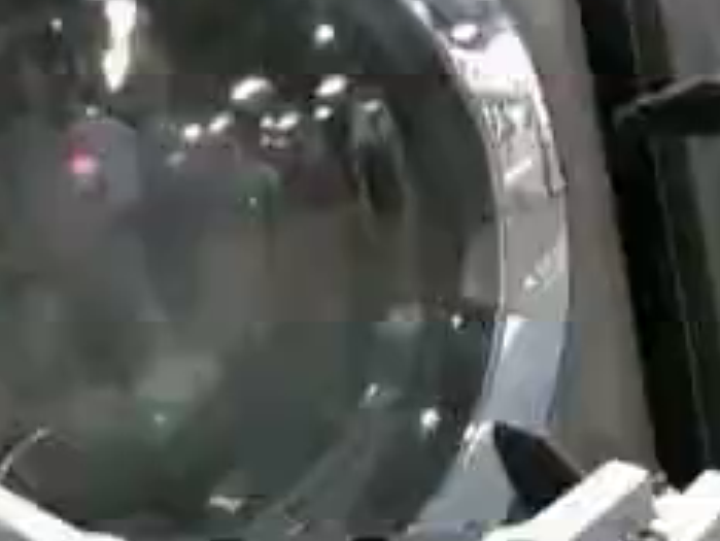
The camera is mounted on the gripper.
Q: The surface at x=230, y=285 is how far from the camera?
A: 24.7 inches
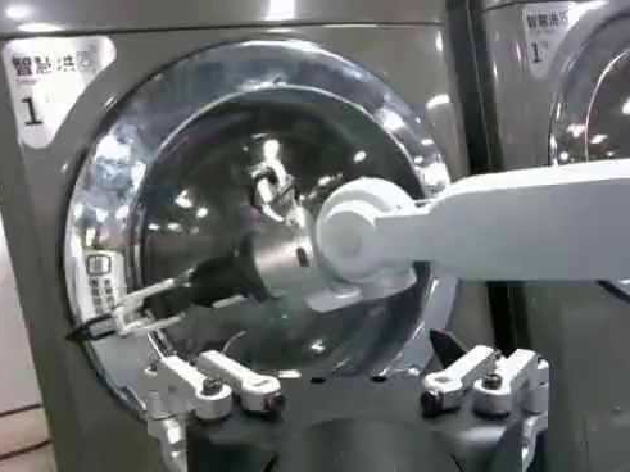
Q: The surface at x=359, y=95 is how far from the camera?
A: 23.9 inches
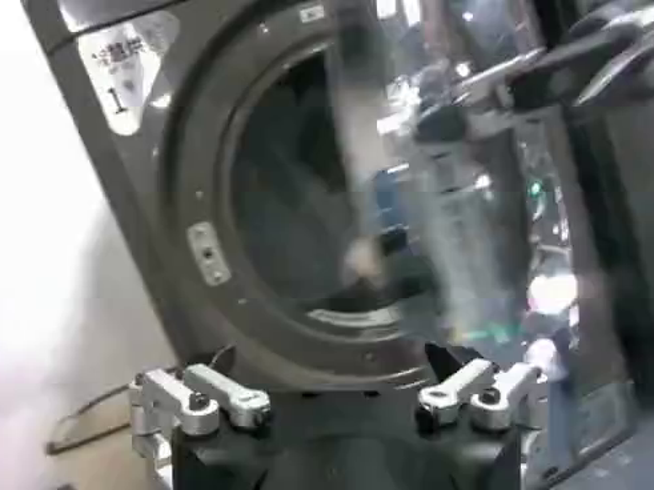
Q: The surface at x=313, y=353 is how far from the camera?
A: 24.2 inches
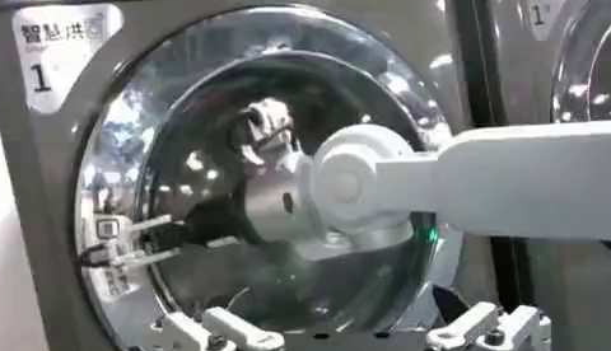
Q: The surface at x=392, y=321 is how far from the camera?
A: 23.1 inches
